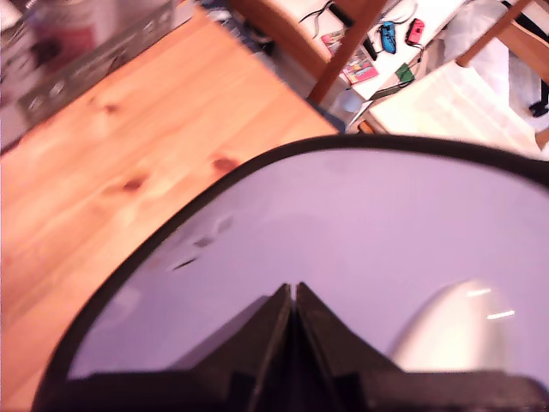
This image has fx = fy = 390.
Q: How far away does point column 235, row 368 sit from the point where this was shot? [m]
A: 0.080 m
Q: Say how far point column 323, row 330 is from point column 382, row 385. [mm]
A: 42 mm
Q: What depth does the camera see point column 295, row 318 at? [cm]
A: 11.7 cm
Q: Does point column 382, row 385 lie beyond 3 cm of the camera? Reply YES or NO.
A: YES
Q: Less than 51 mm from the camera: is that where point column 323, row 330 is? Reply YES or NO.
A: NO
